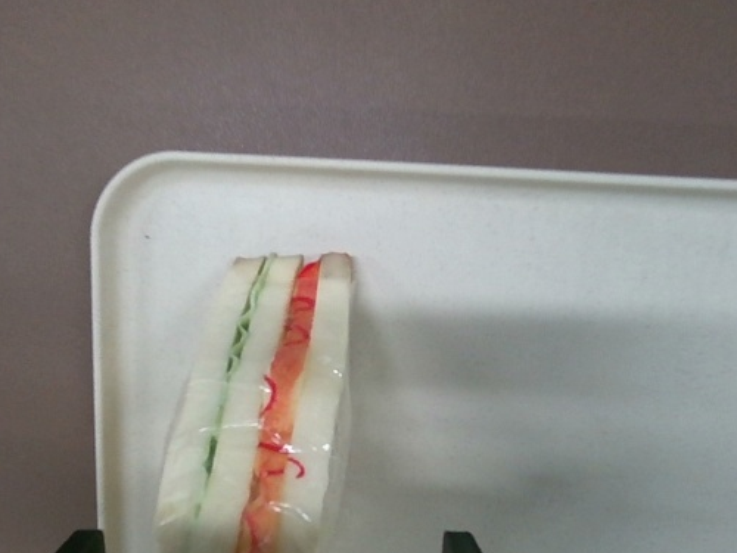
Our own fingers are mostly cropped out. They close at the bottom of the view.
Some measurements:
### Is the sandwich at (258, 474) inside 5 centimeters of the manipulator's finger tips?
Yes

